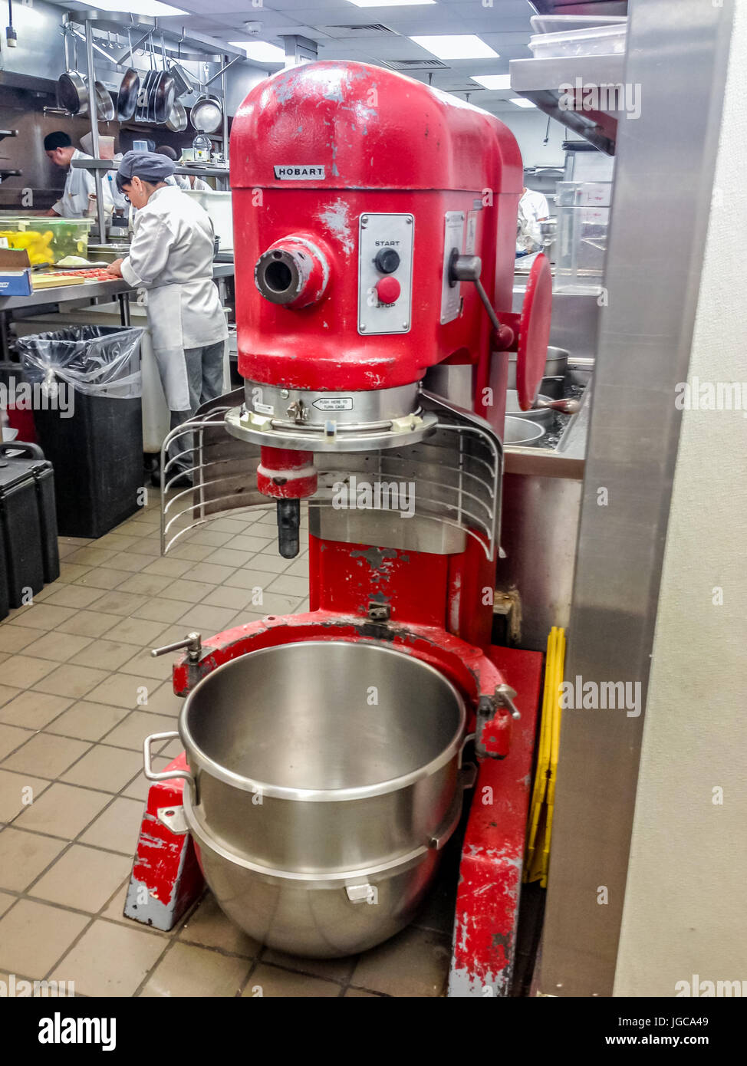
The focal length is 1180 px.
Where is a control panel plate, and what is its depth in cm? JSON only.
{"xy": [371, 275], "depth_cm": 173.1}
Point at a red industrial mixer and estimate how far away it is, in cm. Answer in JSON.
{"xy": [388, 536], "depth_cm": 212.6}
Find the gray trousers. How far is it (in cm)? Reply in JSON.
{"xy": [199, 396], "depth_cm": 416.8}
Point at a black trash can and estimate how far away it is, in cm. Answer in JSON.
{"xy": [90, 421], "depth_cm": 359.5}
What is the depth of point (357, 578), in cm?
219.7
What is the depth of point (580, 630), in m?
1.765
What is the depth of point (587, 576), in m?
1.745
